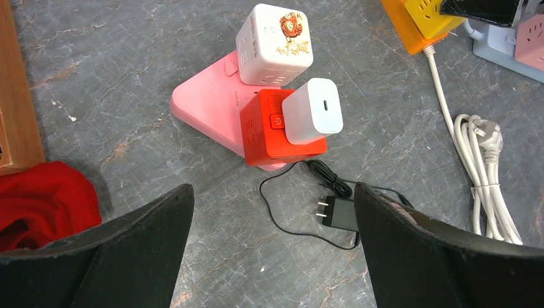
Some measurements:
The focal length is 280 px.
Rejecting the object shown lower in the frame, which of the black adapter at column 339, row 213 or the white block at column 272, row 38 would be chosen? the white block
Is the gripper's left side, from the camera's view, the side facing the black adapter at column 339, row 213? no
